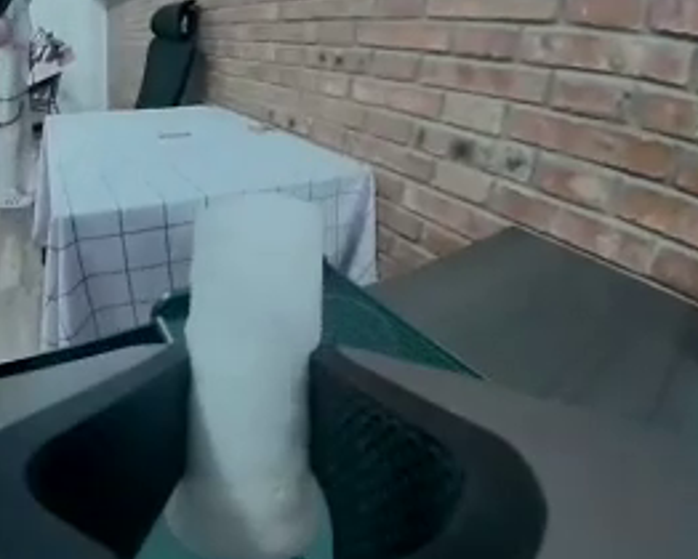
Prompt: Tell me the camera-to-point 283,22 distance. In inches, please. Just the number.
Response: 35

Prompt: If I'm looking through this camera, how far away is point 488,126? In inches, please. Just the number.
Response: 23

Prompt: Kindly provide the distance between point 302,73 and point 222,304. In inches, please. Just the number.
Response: 37

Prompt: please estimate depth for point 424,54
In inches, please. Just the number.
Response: 25

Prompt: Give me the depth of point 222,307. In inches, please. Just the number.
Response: 4

